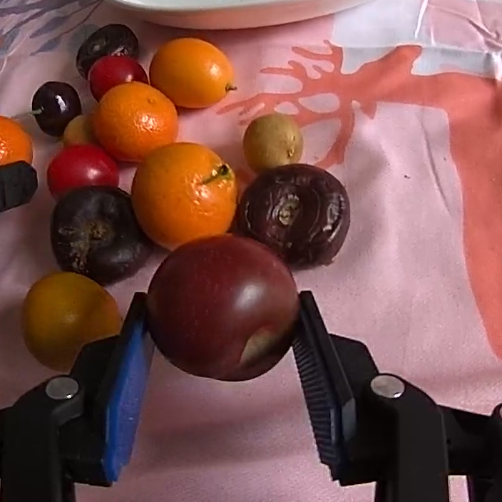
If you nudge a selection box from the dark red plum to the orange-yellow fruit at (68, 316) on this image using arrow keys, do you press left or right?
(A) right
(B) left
B
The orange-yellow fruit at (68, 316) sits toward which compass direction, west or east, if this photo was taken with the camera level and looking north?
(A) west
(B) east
A
